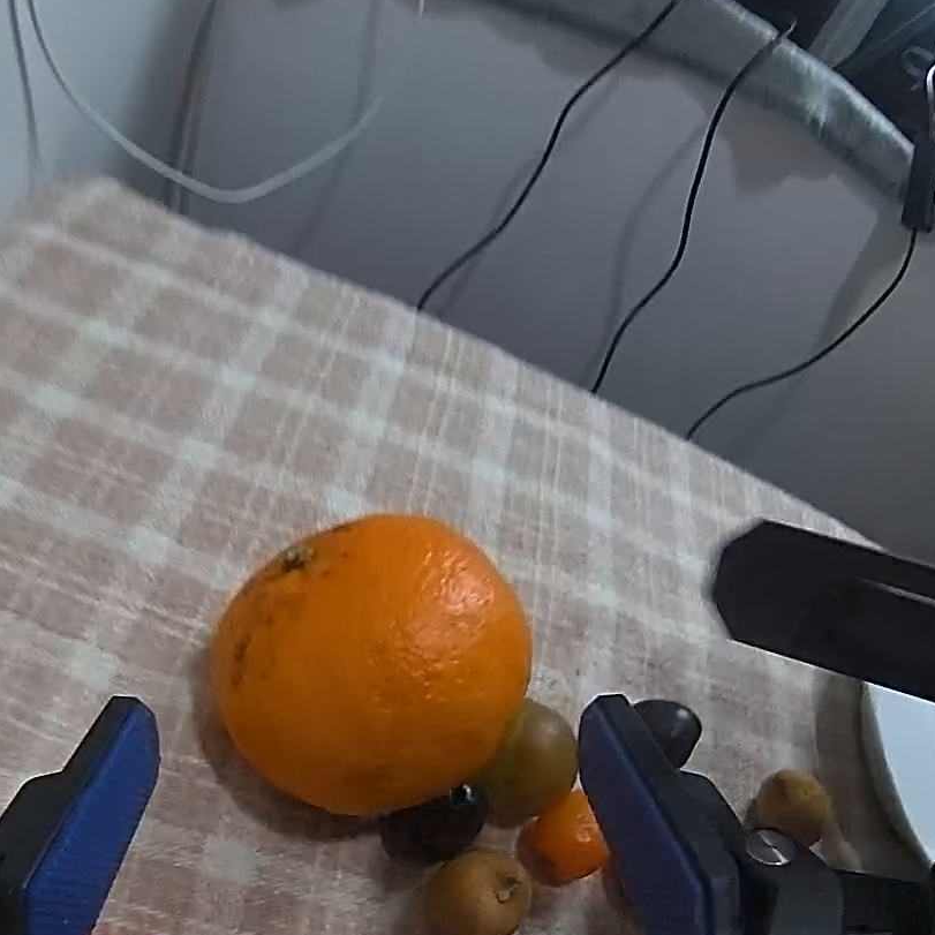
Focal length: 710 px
[request] From the camera's view, the kiwi at (x=532, y=762) is not on which side of the large orange at (x=372, y=661): right or left?
[reply] left
[request] To make space for a caption beside the large orange at (x=372, y=661), away from the kiwi at (x=532, y=762), should the image be padded on the right or left edge?
[reply] left
